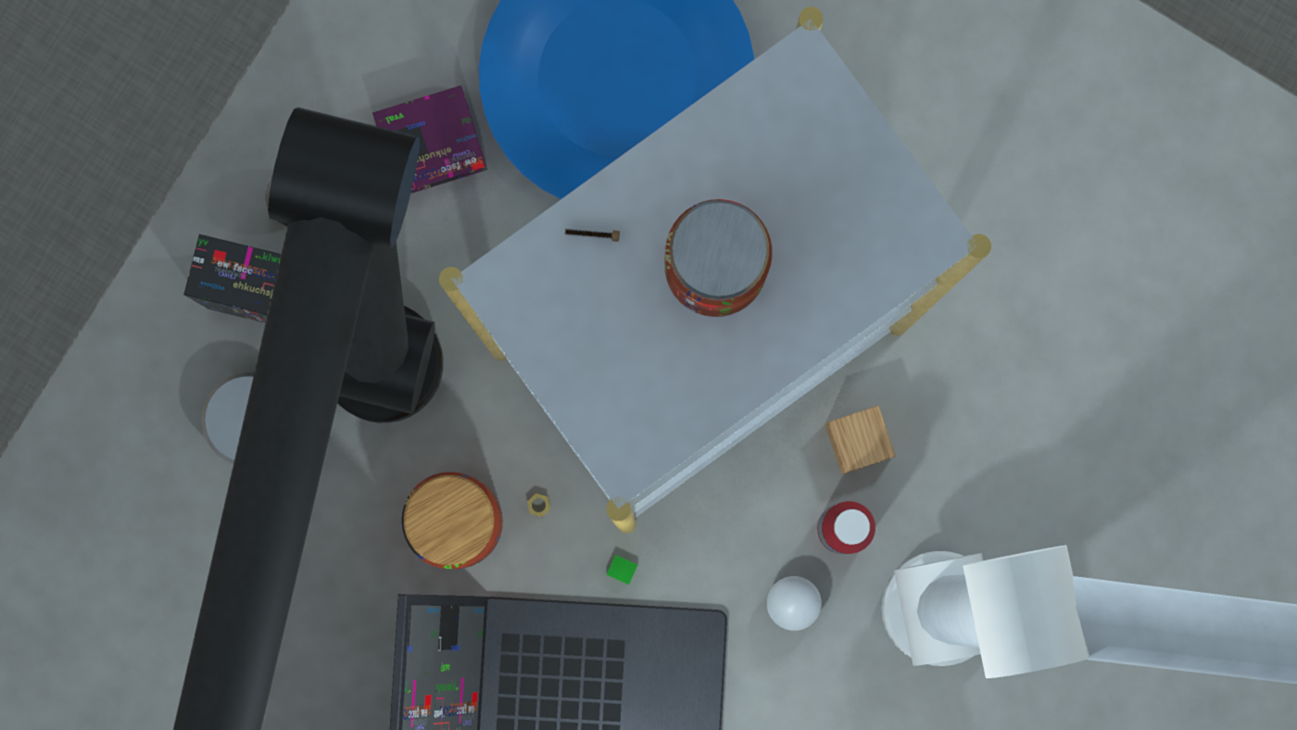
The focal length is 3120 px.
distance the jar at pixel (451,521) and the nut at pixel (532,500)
That's roughly 12 centimeters.
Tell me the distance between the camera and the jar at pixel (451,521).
Maybe 273 centimeters.
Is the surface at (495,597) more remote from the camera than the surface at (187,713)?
yes
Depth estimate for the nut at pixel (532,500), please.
I'd estimate 282 centimeters.
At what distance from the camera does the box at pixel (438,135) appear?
283 centimeters from the camera.
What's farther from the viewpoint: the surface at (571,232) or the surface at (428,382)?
It's the surface at (428,382).
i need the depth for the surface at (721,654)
That's 281 centimeters.
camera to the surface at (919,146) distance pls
Its depth is about 285 centimeters.
